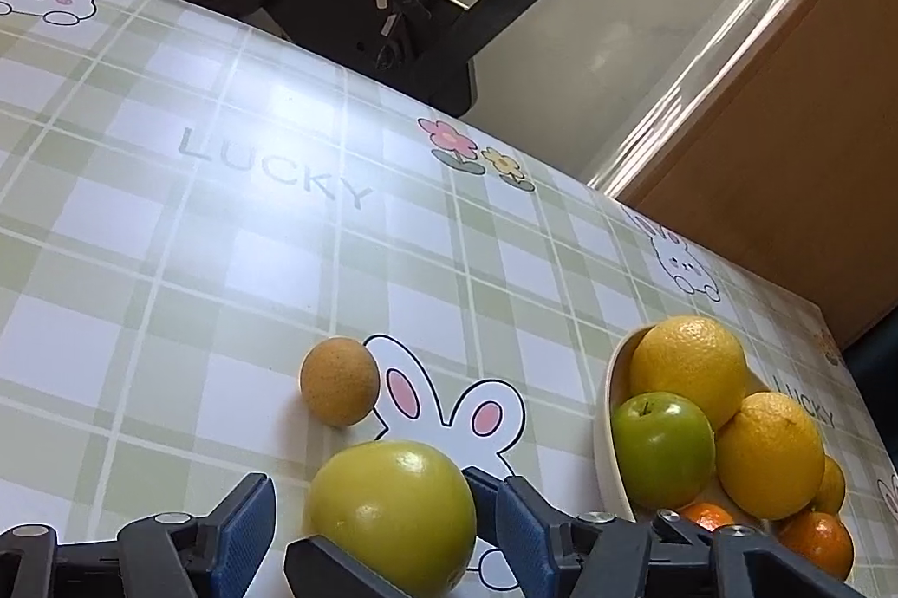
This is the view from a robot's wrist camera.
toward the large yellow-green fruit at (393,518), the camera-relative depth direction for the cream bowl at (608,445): closer
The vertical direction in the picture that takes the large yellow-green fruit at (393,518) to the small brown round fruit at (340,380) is up.
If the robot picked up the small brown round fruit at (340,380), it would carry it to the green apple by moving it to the right in the frame.
